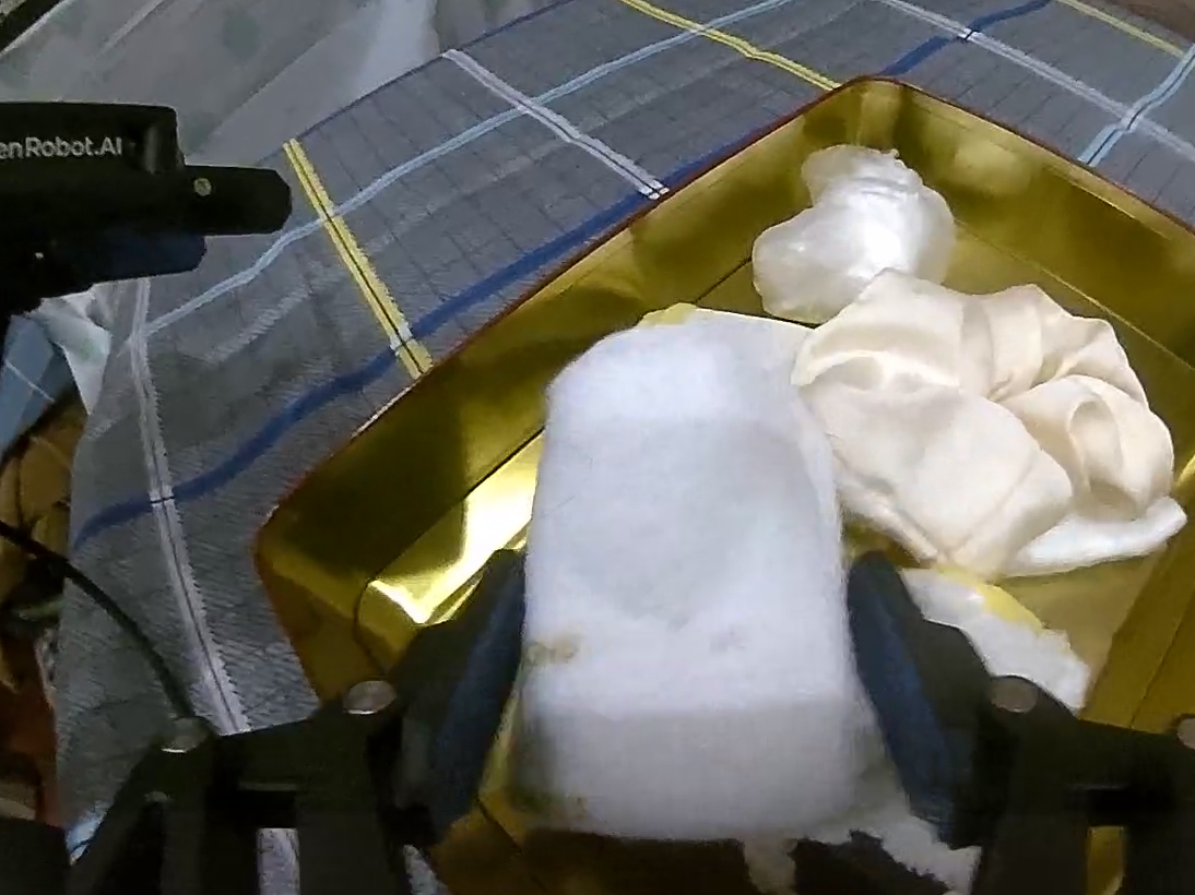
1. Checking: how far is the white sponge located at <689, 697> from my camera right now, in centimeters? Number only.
9.3
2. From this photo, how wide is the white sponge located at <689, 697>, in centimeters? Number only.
5.2
